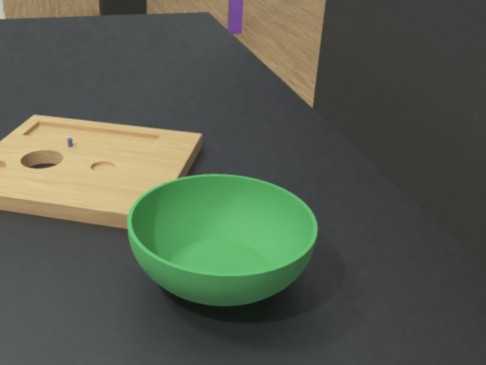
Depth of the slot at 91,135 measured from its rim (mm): 5
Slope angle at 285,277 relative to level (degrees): 81
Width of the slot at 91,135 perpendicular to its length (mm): 36
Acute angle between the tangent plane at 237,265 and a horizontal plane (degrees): 0
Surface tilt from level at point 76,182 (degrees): 0
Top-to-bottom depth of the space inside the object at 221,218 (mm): 41
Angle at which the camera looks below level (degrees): 28
